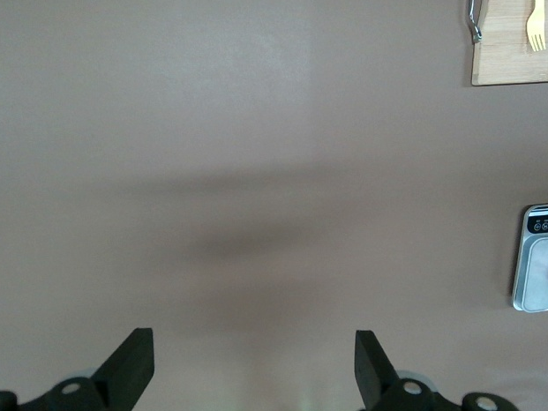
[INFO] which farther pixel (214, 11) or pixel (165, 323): pixel (165, 323)
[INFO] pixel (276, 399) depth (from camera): 639 mm
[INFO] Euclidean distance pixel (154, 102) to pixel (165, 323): 356 mm
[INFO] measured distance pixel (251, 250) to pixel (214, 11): 352 mm
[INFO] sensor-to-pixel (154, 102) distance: 484 mm
